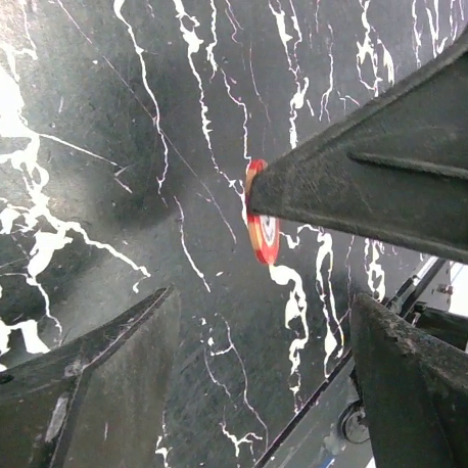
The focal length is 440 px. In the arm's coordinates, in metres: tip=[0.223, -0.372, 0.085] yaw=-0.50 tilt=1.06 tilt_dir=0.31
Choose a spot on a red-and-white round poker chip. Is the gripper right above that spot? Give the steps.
Red-and-white round poker chip: at (262, 224)
Going straight down, the gripper lands at: (138, 270)
Error right in the image ≈ 0.004 m
Error up in the image ≈ 0.025 m
Image right, in the arm's axes = (cos(yaw), sin(yaw)) = (cos(-0.50), sin(-0.50)) = (0.878, -0.479)
Image up, in the arm's axes = (-sin(yaw), cos(yaw)) = (0.479, 0.878)
Move = error right × image right + error up × image up = 0.004 × (0.878, -0.479) + 0.025 × (0.479, 0.878) = (0.015, 0.020) m
Goal = tip + move = (0.223, -0.372) + (0.015, 0.020) = (0.238, -0.352) m
Length of the move = √(0.015² + 0.020²) = 0.025 m
Lined up (within 0.02 m)? 0.025 ≥ 0.02, so no
